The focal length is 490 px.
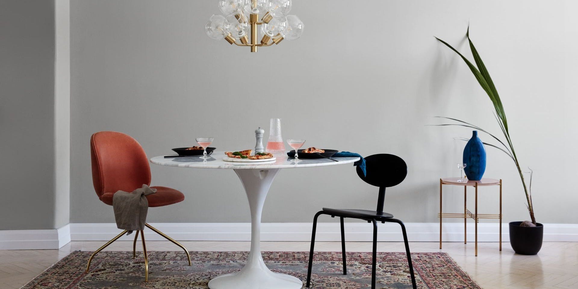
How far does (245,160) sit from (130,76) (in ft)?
6.98

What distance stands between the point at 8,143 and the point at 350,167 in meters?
2.71

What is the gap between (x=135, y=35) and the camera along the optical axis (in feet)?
13.3

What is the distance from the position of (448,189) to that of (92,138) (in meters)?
2.79

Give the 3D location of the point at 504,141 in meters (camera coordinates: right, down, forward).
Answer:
(1.78, -0.02, 4.07)

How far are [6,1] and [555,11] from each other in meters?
4.37

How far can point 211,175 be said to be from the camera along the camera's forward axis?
13.5ft

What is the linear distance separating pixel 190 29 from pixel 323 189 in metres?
1.72

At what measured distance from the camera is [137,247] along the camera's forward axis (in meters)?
3.82

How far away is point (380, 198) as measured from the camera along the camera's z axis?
2969 mm

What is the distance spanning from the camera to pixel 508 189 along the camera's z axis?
13.5 ft

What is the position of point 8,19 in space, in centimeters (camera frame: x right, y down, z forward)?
(-217, -97, 382)

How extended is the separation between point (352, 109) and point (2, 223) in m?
2.91

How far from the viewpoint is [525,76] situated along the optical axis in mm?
4066

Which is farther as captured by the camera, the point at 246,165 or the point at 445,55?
the point at 445,55

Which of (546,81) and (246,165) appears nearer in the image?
(246,165)

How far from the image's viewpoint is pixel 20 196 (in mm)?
3852

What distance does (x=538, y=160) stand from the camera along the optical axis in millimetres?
4094

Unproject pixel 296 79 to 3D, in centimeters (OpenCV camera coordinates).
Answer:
(6, -54, 408)

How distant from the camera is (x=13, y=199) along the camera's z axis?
3848mm

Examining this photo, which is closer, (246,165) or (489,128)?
(246,165)
